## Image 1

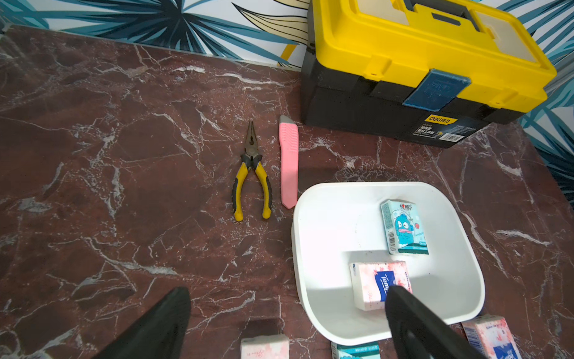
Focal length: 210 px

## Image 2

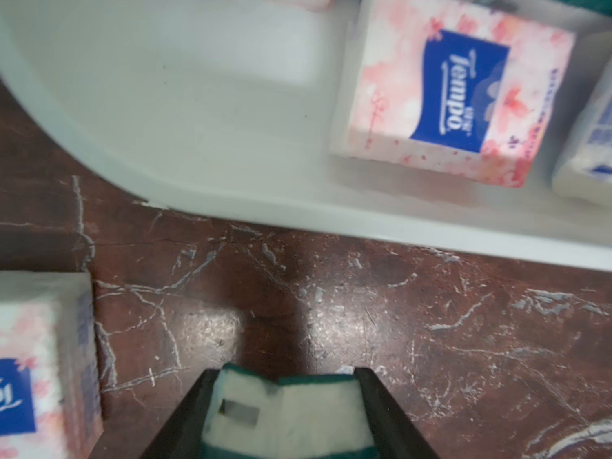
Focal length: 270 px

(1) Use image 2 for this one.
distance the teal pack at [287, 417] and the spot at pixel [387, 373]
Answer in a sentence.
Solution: The straight-line distance between the teal pack at [287, 417] and the spot at pixel [387, 373] is 93 millimetres.
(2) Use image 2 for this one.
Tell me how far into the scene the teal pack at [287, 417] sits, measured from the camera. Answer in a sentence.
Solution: Along the camera's viewing axis, the teal pack at [287, 417] is 76 millimetres out.
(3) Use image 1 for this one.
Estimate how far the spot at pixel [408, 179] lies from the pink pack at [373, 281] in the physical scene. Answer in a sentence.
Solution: From the pink pack at [373, 281] to the spot at pixel [408, 179] it is 211 millimetres.
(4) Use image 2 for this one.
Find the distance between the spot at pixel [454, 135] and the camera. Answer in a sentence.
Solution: The camera sees the spot at pixel [454, 135] at a depth of 98 millimetres.
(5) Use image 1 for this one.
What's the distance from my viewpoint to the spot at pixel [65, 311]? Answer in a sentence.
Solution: The camera is separated from the spot at pixel [65, 311] by 220 millimetres.
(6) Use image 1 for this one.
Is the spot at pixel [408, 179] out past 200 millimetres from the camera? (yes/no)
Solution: Yes
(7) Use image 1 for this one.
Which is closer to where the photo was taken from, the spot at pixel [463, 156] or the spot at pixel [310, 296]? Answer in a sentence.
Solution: The spot at pixel [463, 156] and the spot at pixel [310, 296] differ in depth, and the closer of them is the spot at pixel [310, 296].
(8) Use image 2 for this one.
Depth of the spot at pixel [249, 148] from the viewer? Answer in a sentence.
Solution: The distance between the lens and the spot at pixel [249, 148] is 114 millimetres.
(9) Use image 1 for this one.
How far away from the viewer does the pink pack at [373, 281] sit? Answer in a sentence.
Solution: Judging by eye, the pink pack at [373, 281] is 270 millimetres from the camera.
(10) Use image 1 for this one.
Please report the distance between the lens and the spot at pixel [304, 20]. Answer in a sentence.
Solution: In camera coordinates, the spot at pixel [304, 20] has a depth of 392 millimetres.
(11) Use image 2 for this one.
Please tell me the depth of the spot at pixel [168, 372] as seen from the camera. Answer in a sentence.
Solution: In camera coordinates, the spot at pixel [168, 372] has a depth of 131 millimetres.
